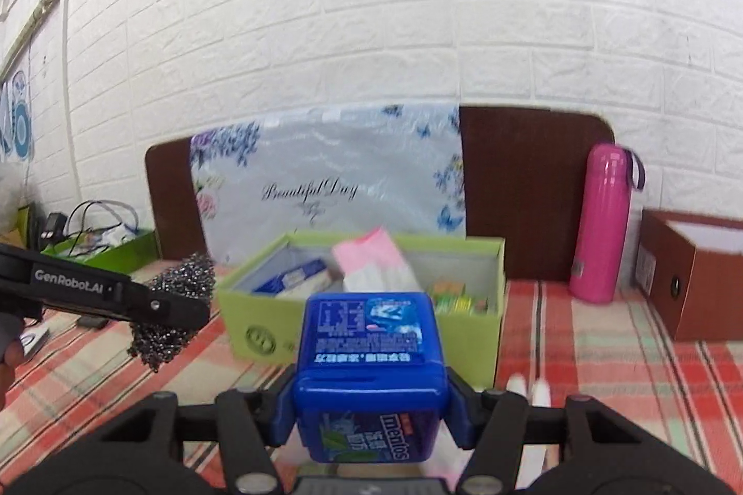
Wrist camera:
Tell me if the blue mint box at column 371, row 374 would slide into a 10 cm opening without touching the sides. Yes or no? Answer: Yes
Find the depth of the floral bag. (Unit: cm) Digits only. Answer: 57.9
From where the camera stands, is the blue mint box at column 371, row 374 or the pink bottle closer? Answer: blue mint box
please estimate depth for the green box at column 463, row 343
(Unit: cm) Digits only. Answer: 30.3
